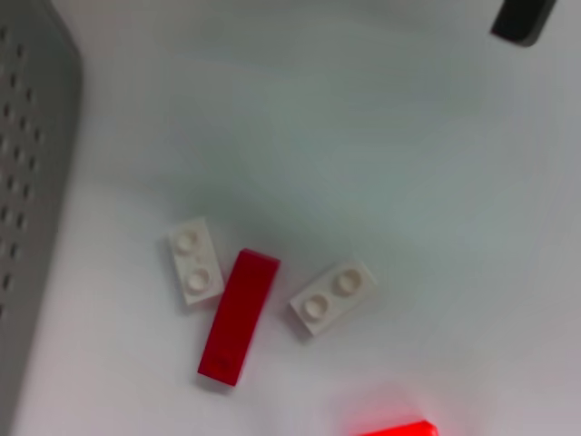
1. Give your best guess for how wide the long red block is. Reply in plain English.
That'd be about 1.6 centimeters.
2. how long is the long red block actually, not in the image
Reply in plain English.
Probably 4.9 centimeters.
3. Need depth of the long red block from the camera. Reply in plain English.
Somewhere near 20.2 centimeters.
